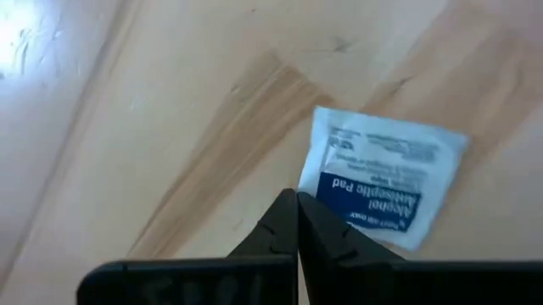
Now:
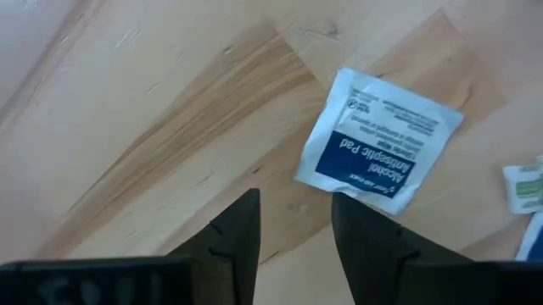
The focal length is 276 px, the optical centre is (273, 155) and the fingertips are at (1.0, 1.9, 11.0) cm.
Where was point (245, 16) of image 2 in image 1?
[246, 52]
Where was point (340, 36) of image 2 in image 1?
[350, 49]
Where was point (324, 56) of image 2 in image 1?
[336, 74]
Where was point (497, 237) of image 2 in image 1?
out of view
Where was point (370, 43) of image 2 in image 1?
[385, 49]
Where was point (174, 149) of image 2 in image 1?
[200, 201]
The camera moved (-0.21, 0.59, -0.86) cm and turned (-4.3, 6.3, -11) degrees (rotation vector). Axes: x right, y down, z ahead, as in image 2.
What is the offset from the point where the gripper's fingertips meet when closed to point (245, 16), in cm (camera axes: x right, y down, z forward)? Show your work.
Match in image 1: (246, 52)
Lens distortion: small
Without the rotation = (246, 52) rotated by (4.3, -6.3, 11) degrees = (237, 20)
Parallax in x = 237 − 245 = -8 px, too small to triangulate
Depth by eye ≈ 10.7 cm
Right of the camera = (x − centre x) × depth / focal length = (245 − 273) × 10.7 / 276 = -1.1 cm
Down from the camera = (y − centre y) × depth / focal length = (16 − 155) × 10.7 / 276 = -5.4 cm
From the fingertips = (right, down, depth) − fingertips = (-1.1, -5.4, 10.7) − (1.0, 1.9, 11.0) = (-2.1, -7.3, -0.3) cm
Between the fingers? no
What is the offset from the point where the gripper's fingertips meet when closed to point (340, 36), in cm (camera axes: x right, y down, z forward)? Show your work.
Match in image 1: (350, 49)
Lens distortion: small
Without the rotation = (350, 49) rotated by (4.3, -6.3, 11) degrees = (341, 42)
Parallax in y = 42 − 36 = 6 px, too small to triangulate
Depth by eye ≈ 10.4 cm
Right of the camera = (x − centre x) × depth / focal length = (340 − 273) × 10.4 / 276 = 2.5 cm
Down from the camera = (y − centre y) × depth / focal length = (36 − 155) × 10.4 / 276 = -4.5 cm
From the fingertips = (right, down, depth) − fingertips = (2.5, -4.5, 10.4) − (1.0, 1.9, 11.0) = (1.5, -6.4, -0.6) cm
Between the fingers? no
